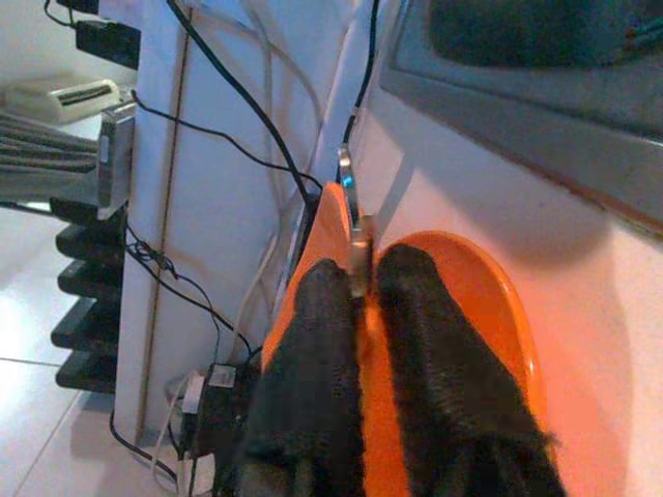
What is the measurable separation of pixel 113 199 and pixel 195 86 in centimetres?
15.4

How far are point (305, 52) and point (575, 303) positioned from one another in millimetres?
429

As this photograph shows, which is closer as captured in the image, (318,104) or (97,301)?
(318,104)

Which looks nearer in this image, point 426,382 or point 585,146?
point 426,382

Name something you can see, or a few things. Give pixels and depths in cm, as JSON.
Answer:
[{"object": "thin metal utensil", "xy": [359, 243], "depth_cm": 10.2}]

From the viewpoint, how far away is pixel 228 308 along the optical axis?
1.989 feet

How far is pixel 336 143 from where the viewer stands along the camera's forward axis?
0.51 meters

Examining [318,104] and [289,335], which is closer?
[289,335]

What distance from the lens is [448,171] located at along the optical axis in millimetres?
234

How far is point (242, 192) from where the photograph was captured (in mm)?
521

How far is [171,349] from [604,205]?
0.62 m

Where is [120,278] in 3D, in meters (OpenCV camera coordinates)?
(-0.329, 0.036, 0.650)

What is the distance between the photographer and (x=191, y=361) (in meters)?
0.65

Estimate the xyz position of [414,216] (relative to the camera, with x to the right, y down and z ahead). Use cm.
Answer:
(5.1, -2.4, 26.7)

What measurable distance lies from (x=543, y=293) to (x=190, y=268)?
0.50 meters

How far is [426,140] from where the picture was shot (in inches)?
10.94

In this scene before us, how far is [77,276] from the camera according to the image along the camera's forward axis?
0.64 m

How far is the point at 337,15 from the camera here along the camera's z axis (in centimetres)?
45.3
